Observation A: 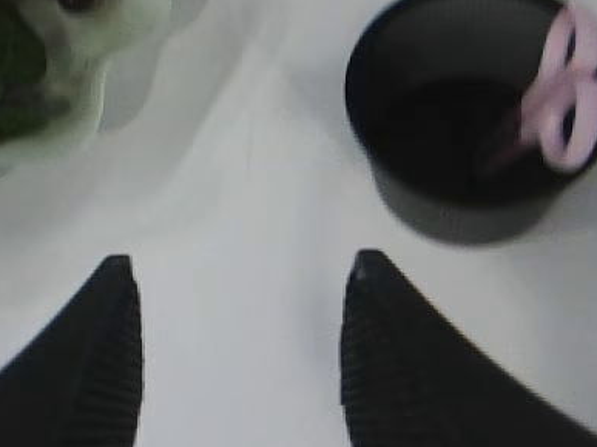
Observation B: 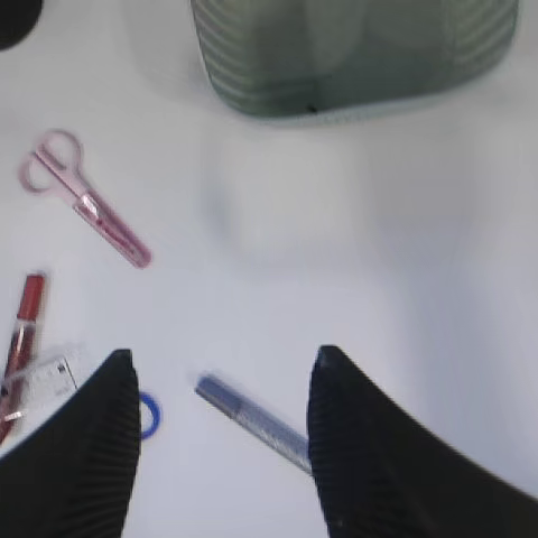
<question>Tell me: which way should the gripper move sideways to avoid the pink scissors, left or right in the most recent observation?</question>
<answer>Right</answer>
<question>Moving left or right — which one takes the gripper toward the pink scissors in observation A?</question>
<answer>Right</answer>
